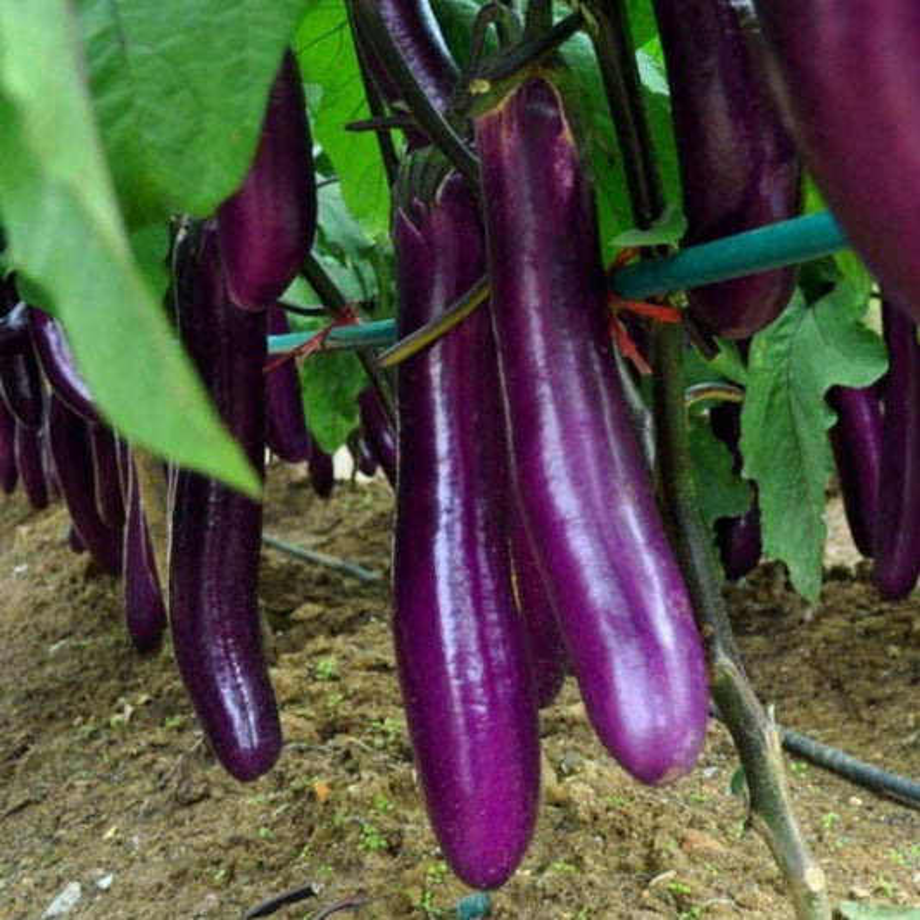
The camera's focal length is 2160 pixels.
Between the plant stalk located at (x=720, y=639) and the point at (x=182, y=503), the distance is 9.6in.
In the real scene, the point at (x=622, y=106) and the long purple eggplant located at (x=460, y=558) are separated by 7.0in, point to point.
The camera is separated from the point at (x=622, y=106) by 31.1in.
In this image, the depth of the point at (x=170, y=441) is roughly 18.2in.
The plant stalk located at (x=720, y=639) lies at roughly 33.3in from the camera.
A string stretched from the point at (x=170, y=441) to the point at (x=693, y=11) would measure 12.4in.
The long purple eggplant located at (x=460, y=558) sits 29.7in from the camera.
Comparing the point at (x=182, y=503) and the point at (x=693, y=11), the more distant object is the point at (x=182, y=503).
